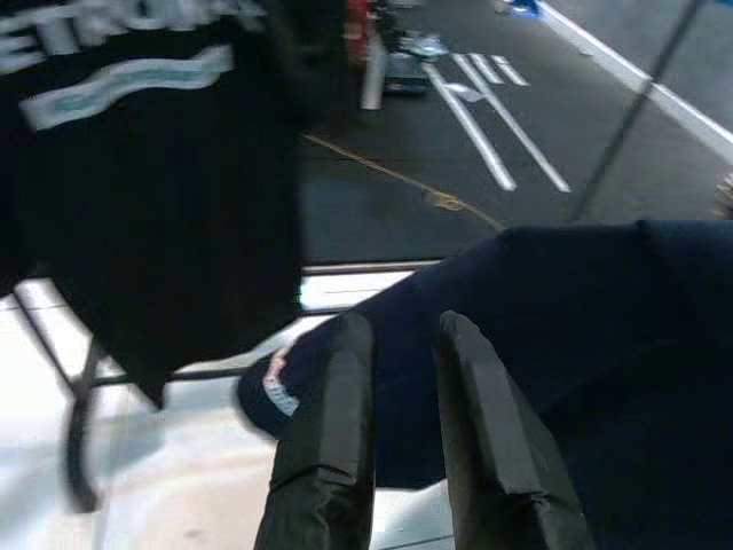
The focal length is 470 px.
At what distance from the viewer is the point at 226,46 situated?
0.419m

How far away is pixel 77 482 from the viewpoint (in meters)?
0.643

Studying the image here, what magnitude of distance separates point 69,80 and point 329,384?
402 millimetres

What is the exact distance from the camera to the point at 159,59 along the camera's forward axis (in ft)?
1.290

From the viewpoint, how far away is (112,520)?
0.685 m

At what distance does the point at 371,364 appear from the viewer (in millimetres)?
78

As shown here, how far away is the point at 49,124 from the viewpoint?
36.5cm

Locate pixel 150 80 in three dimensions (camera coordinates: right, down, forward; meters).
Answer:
(-0.192, -0.165, 0.399)

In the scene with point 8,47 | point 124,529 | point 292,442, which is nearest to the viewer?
point 292,442

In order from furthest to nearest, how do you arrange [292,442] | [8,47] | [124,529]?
[124,529], [8,47], [292,442]

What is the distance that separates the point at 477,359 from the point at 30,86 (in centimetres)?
40.8

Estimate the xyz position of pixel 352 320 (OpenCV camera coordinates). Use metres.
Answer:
(-0.004, 0.010, 0.094)

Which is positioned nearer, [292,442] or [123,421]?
[292,442]

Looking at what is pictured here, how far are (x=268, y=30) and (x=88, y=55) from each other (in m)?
0.150

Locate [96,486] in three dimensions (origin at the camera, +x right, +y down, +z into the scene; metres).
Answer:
(-0.427, 0.333, 0.714)

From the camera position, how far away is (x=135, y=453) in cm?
75.7

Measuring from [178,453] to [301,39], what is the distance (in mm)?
667

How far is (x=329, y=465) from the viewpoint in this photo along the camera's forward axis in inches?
2.41

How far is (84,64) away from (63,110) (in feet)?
0.130

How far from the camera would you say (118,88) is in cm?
38.6

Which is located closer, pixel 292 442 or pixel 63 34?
pixel 292 442

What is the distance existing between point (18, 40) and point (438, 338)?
1.277 ft

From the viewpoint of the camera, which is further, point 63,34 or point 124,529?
point 124,529
